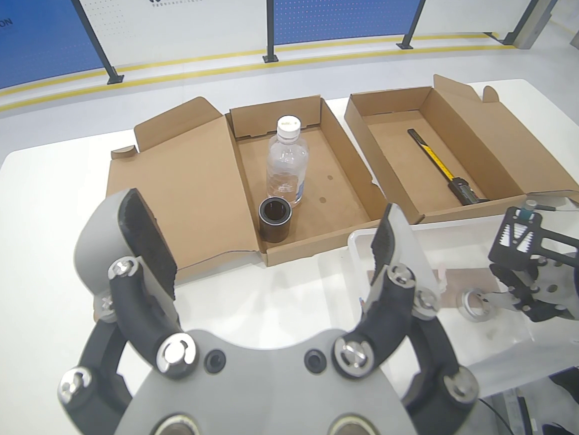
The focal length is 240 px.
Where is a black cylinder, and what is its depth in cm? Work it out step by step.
Pixel: (275, 218)
Edges: (259, 220), (291, 220)
Size in pixels = 291 - 259 = 32 px
Physical size ≈ 4.7 cm
Distance = focal length × physical size / size in pixels = 240 × 4.7 / 32 = 35.2 cm
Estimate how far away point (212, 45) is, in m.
2.182
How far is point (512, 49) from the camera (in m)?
2.506
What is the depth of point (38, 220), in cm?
44.3
